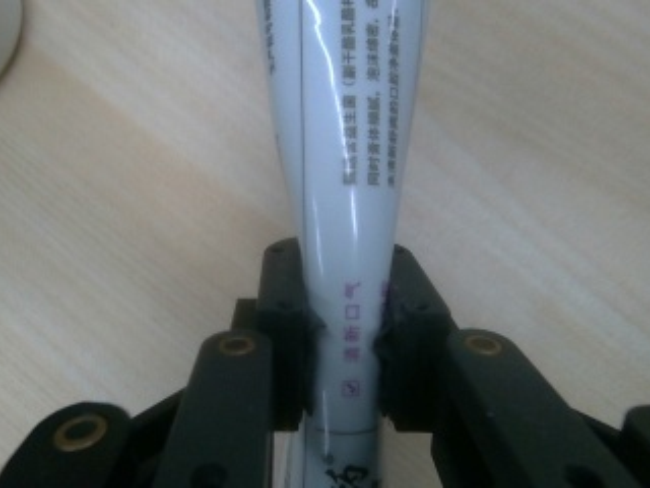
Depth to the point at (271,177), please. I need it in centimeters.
It's about 14.5 centimeters away.
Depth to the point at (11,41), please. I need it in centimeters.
It's about 14.7 centimeters away.
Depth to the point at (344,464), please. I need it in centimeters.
It's about 8.3 centimeters away.
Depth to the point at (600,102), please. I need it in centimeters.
It's about 14.4 centimeters away.
